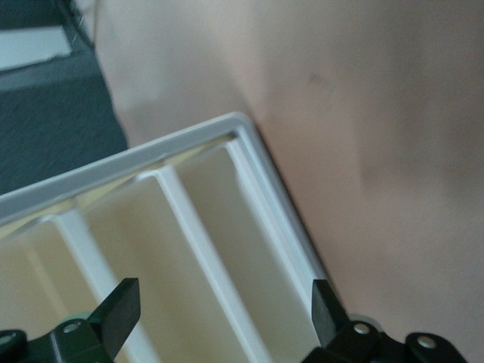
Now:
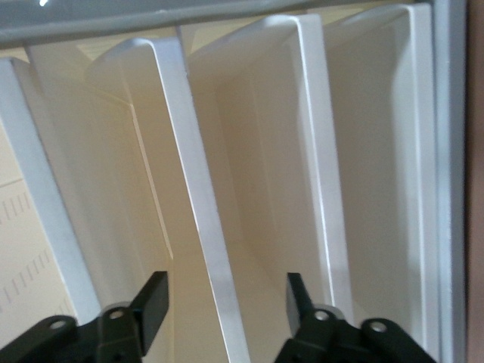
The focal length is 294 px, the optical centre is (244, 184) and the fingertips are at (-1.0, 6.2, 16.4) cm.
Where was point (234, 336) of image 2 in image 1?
out of view
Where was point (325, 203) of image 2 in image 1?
[219, 284]
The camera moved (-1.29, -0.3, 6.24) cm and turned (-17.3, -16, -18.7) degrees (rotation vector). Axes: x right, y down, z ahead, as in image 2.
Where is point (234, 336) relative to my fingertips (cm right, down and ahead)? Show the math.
Match in image 1: out of view, so can't triangulate
Estimated depth ≈ 15.5 cm
Right of the camera = (x − centre x) × depth / focal length = (234 − 244) × 15.5 / 294 = -0.5 cm
Down from the camera = (y − centre y) × depth / focal length = (336 − 184) × 15.5 / 294 = 8.0 cm
Offset = (right, down, depth) − fingertips = (-0.5, 8.0, 15.5) − (-1.0, 6.2, 16.4) = (0.5, 1.8, -0.9) cm
Would the fingertips close on that exact spot? maybe
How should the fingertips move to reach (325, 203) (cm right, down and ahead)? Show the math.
Match in image 1: (219, 284)
Lens distortion: small
Without the rotation = (219, 284) rotated by (17.3, 16, 18.7) degrees = (285, 193)
Shift in x = 285 − 325 = -40 px
Pixels from centre = 285 − 244 = 41 px
Depth = (focal length × move right − pixels from centre × move ahead) / shift = (294 × (-1.29) − 41 × 6.24) / (-40) = (-379.26 − 255.84) / (-40) = -635.1 / (-40) = 15.9 cm
Right of the camera = (x − centre x) × depth / focal length = (325 − 244) × 15.9 / 294 = 4.4 cm
Down from the camera = (y − centre y) × depth / focal length = (203 − 184) × 15.9 / 294 = 1.0 cm
Offset = (right, down, depth) − fingertips = (4.4, 1.0, 15.9) − (-1.0, 6.2, 16.4) = (5.4, -5.2, -0.5) cm
Would the fingertips close on that exact spot? no
